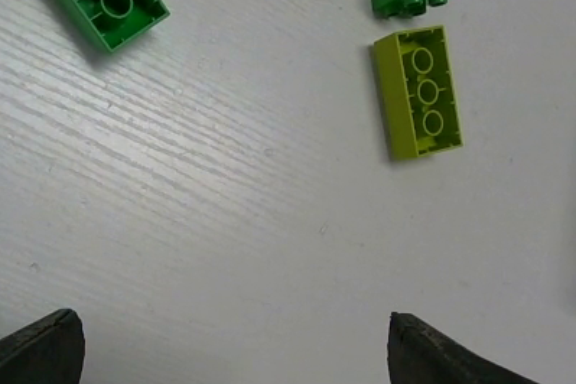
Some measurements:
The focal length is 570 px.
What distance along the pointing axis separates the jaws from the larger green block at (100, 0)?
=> 14.3 cm
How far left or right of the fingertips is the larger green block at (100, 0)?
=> Left: 5.7 cm
